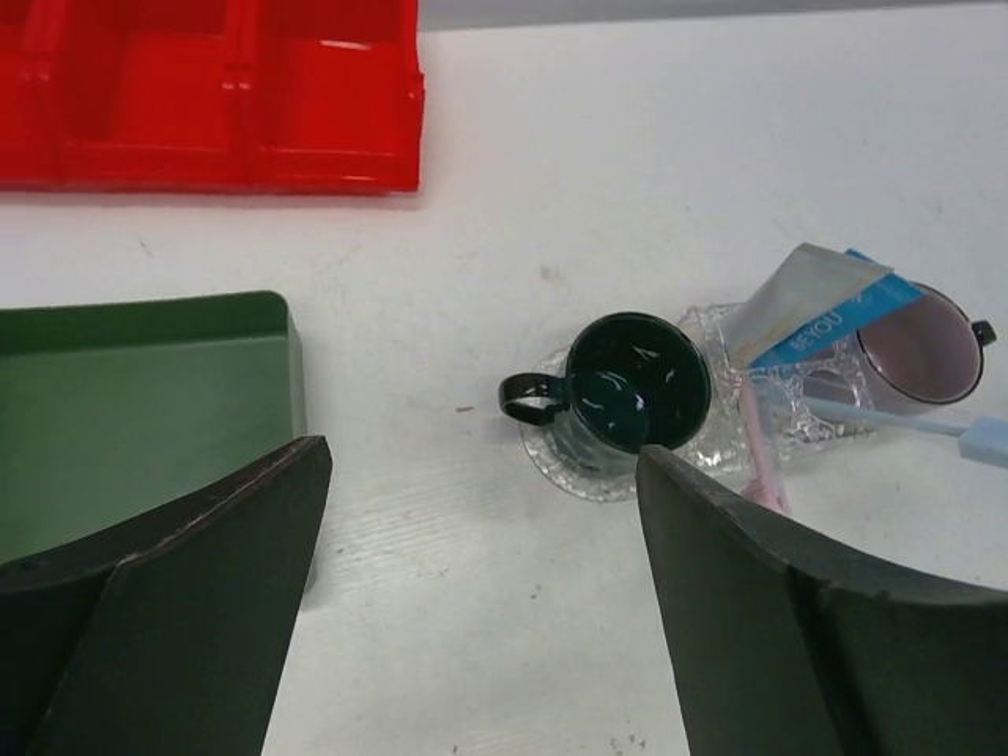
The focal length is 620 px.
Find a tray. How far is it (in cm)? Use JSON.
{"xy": [142, 402], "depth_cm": 39.8}
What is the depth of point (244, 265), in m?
0.445
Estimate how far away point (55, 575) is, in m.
0.069
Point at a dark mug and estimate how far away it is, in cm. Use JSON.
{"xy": [632, 389], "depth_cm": 43.3}
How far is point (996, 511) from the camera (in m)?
0.462
